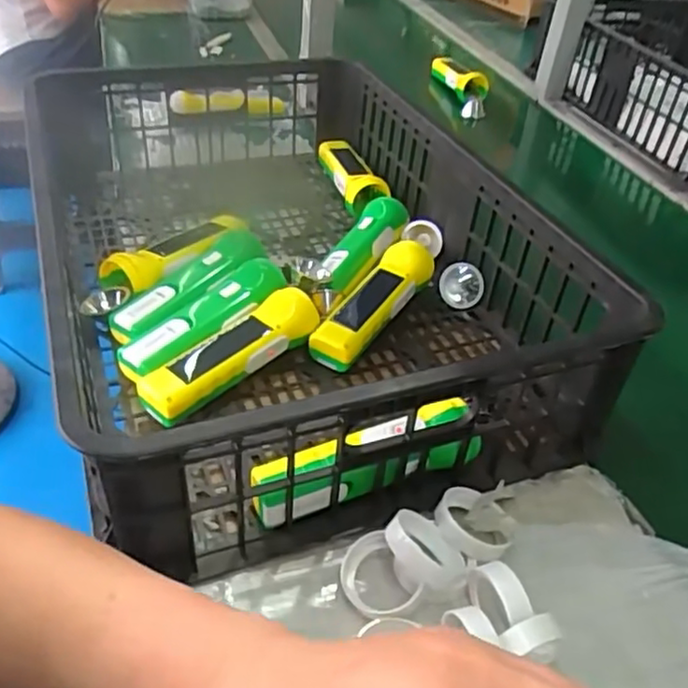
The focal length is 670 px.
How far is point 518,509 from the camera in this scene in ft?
1.593

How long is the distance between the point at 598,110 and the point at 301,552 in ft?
3.254

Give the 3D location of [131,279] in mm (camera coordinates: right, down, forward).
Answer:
(-193, -58, 604)

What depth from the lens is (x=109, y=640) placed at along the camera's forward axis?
0.816ft

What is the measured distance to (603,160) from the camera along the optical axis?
44.15 inches

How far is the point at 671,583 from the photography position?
0.445 meters

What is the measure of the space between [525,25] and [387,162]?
3.444ft

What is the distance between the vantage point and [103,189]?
2.662 feet

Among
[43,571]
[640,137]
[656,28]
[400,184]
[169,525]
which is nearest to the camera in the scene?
[43,571]

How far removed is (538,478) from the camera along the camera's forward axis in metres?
0.509

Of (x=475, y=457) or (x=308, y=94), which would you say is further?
(x=308, y=94)

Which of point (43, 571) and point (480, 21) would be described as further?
point (480, 21)

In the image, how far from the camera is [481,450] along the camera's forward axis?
1.646 ft

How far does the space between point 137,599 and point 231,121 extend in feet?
2.705

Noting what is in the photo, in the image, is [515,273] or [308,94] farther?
[308,94]

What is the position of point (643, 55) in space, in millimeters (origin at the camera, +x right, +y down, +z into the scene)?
(460, -443, 1024)

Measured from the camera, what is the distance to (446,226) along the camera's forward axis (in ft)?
2.327

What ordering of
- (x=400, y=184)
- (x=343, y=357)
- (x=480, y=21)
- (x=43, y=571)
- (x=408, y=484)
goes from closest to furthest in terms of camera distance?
(x=43, y=571), (x=408, y=484), (x=343, y=357), (x=400, y=184), (x=480, y=21)

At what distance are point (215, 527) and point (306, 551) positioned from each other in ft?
0.209

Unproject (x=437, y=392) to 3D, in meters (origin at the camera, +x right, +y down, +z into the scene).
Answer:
(0.055, 0.028, 0.390)

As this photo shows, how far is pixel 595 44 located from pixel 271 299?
91.2 cm

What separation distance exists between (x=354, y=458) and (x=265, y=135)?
688 mm

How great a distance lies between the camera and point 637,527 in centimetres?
48.2
